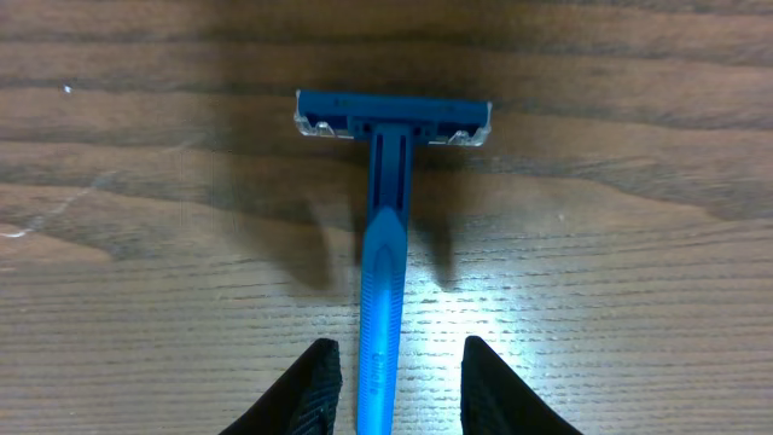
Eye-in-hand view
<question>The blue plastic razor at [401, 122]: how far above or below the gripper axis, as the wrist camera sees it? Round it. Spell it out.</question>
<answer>Up five centimetres.</answer>
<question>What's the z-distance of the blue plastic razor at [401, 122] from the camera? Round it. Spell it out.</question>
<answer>Eight centimetres.</answer>
